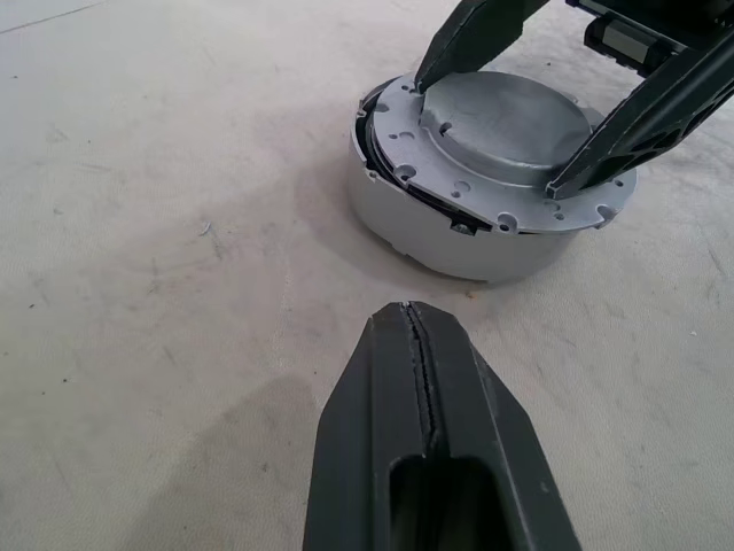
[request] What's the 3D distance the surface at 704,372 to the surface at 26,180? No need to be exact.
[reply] 25 centimetres
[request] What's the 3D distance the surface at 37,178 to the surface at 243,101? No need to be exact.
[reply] 9 centimetres
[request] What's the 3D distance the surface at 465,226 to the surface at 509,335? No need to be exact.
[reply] 4 centimetres
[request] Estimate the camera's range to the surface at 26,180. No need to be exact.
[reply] 17 centimetres
